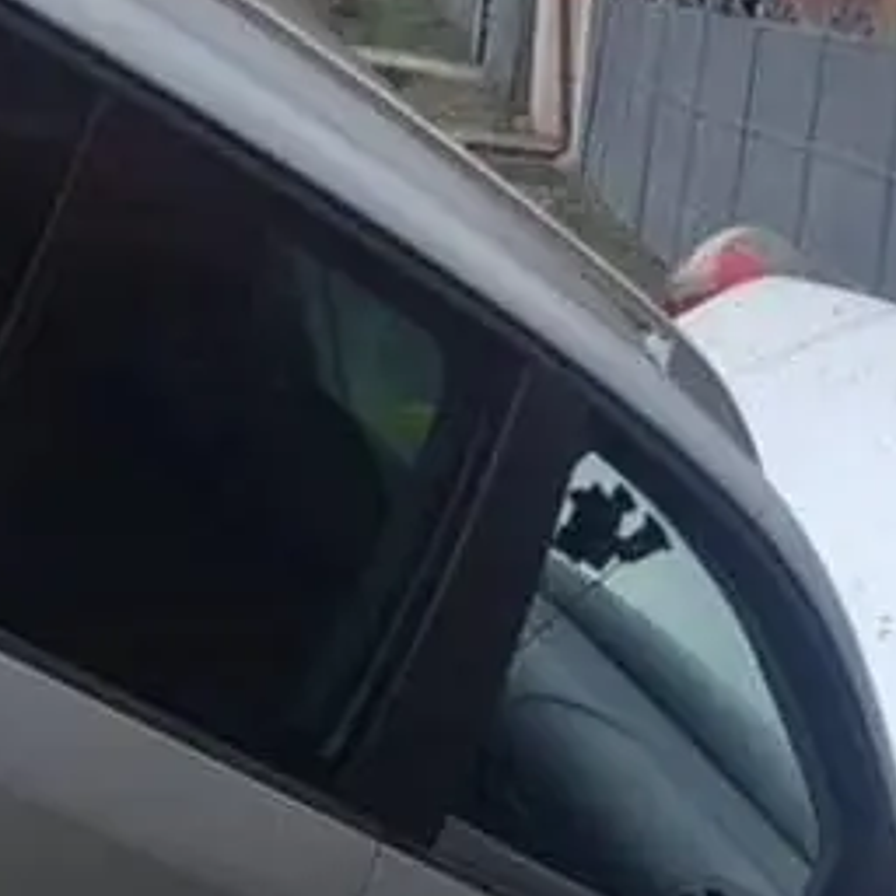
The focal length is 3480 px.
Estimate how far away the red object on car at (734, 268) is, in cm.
759.4
